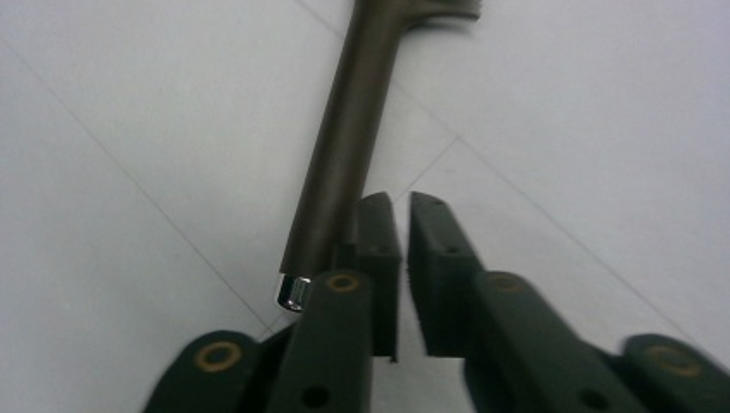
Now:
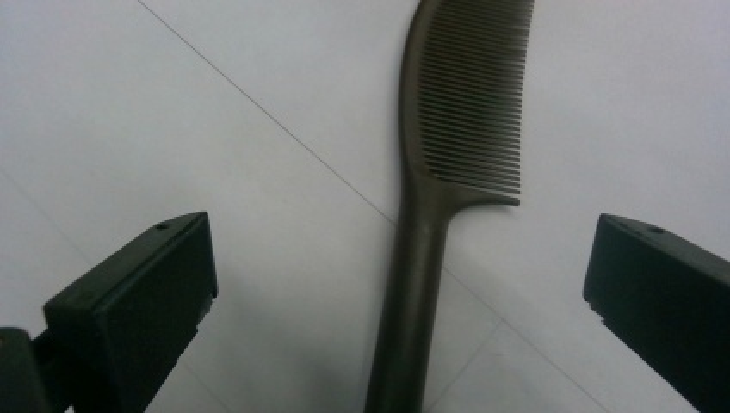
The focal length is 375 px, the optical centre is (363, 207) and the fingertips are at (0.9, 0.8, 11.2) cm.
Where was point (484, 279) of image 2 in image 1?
[439, 97]
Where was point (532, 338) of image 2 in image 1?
[488, 155]
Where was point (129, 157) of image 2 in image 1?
out of view
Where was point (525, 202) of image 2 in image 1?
[487, 23]
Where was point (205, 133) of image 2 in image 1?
out of view
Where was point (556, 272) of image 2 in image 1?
[518, 93]
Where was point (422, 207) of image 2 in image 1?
[374, 19]
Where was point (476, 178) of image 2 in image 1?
out of view
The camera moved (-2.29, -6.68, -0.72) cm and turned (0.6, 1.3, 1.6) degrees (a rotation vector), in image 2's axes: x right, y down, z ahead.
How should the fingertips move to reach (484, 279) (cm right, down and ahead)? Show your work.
Match in image 1: (439, 97)
Lens distortion: small
Without the rotation = (439, 97) rotated by (-0.6, -1.3, -1.6) degrees = (427, 100)
Parallax in y = 100 - 279 = -179 px
Pixels from centre = 100 - 207 = -107 px
Depth = (focal length * move down - pixels from centre * move ahead) / parallax = (375 * (-6.68) - (-107) * (-0.72)) / (-179) = (-2505 - 77.04) / (-179) = -2582.04 / (-179) = 14.4 cm
Right of the camera = (x - centre x) * depth / focal length = (484 - 363) * 14.4 / 375 = 4.6 cm
Down from the camera = (y - centre y) * depth / focal length = (279 - 207) * 14.4 / 375 = 2.8 cm
From the fingertips = (right, down, depth) - fingertips = (4.6, 2.8, 14.4) - (0.9, 0.8, 11.2) = (3.7, 2.0, 3.2) cm
Between the fingers? no
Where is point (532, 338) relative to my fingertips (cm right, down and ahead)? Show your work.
Match in image 1: (488, 155)
Lens distortion: small
Without the rotation = (488, 155) rotated by (-0.6, -1.3, -1.6) degrees = (477, 156)
Parallax in y = 156 - 338 = -182 px
Pixels from centre = 156 - 207 = -51 px
Depth = (focal length * move down - pixels from centre * move ahead) / parallax = (375 * (-6.68) - (-51) * (-0.72)) / (-182) = (-2505 - 36.72) / (-182) = -2541.72 / (-182) = 14.0 cm
Right of the camera = (x - centre x) * depth / focal length = (532 - 363) * 14.0 / 375 = 6.3 cm
Down from the camera = (y - centre y) * depth / focal length = (338 - 207) * 14.0 / 375 = 4.9 cm
From the fingertips = (right, down, depth) - fingertips = (6.3, 4.9, 14.0) - (0.9, 0.8, 11.2) = (5.4, 4.1, 2.8) cm
Between the fingers? no
